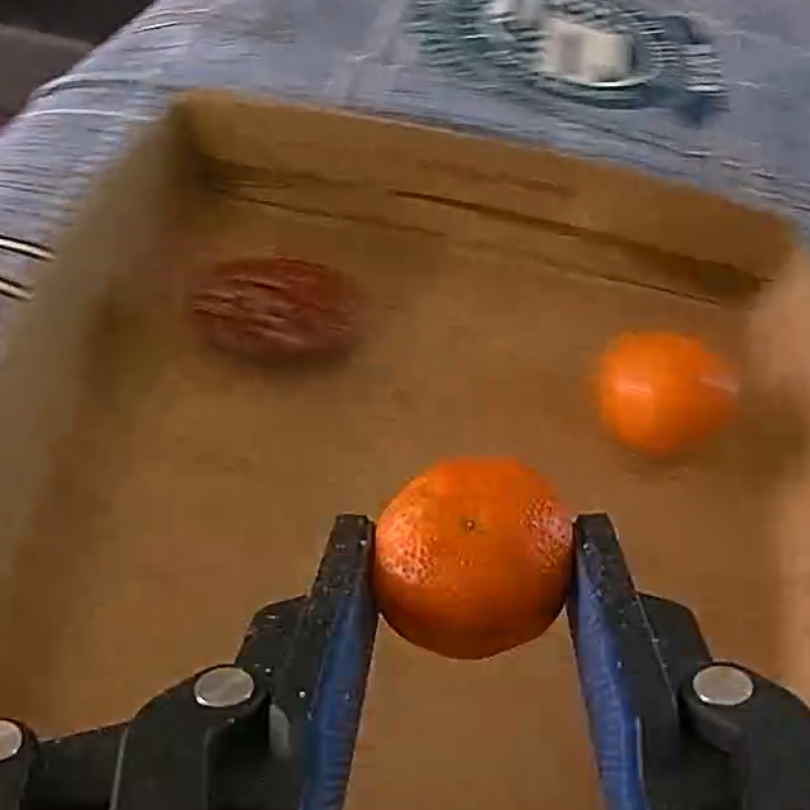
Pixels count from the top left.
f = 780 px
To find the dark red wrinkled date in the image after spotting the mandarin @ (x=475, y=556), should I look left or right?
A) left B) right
A)
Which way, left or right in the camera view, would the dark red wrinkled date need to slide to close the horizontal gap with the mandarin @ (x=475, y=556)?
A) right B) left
A)
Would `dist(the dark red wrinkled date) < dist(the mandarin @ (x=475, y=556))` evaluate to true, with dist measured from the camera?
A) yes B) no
B)
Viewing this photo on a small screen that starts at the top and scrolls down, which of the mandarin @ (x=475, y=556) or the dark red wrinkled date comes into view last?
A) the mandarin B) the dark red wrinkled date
A)
